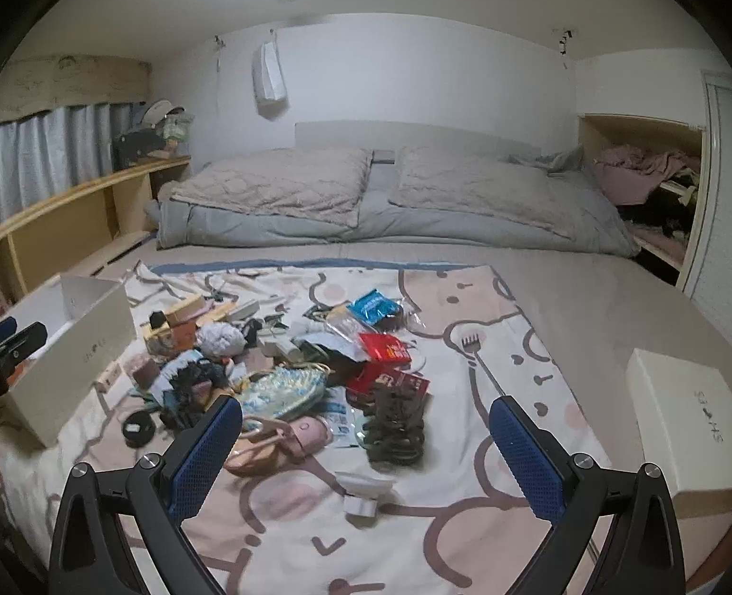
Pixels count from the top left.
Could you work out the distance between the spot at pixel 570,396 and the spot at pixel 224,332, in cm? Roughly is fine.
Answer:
47 centimetres
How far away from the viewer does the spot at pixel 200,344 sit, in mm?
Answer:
368 millimetres
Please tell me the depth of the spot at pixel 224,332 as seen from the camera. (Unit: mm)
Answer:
367 millimetres
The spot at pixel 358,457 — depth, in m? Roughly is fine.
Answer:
0.26 metres
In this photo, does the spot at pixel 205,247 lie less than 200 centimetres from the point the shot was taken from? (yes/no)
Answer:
yes
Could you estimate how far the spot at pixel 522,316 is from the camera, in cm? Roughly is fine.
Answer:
48 centimetres
